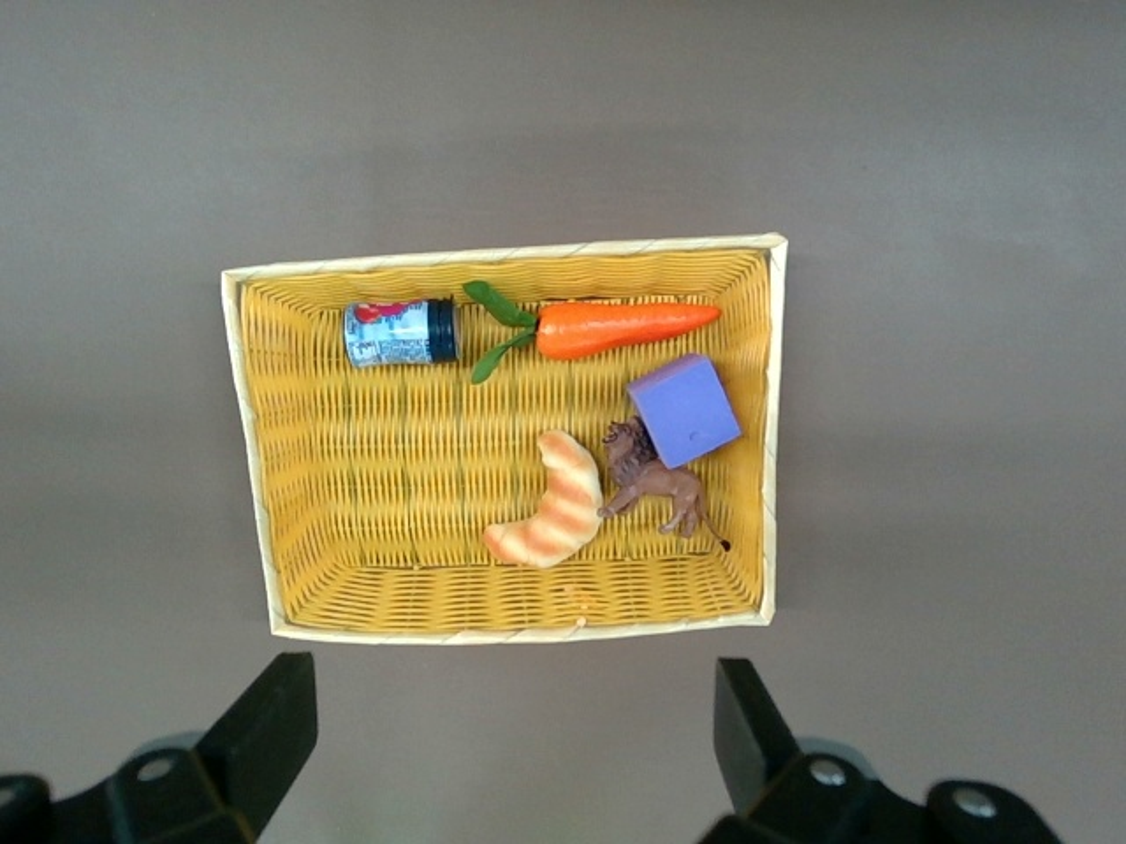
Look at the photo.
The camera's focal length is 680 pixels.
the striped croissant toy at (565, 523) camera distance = 20.8 inches
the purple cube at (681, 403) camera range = 19.1 inches
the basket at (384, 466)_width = 15.1 inches
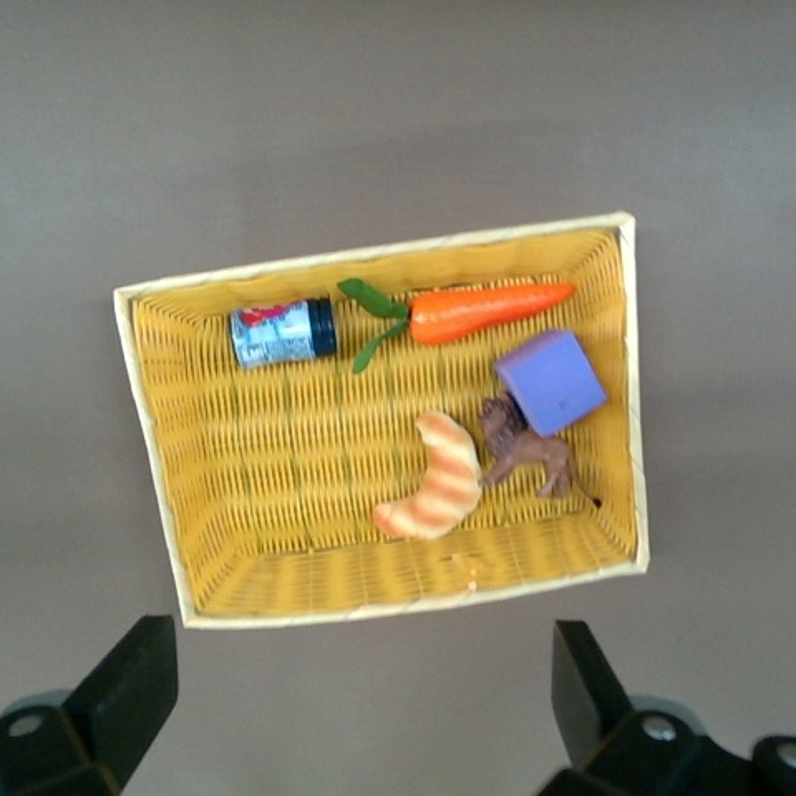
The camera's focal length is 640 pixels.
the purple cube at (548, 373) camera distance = 19.5 inches
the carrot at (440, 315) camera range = 20.0 inches
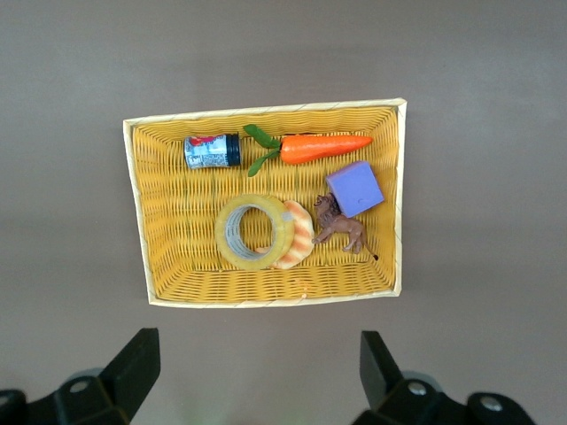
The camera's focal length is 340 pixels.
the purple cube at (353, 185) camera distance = 19.3 inches
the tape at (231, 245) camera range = 20.3 inches
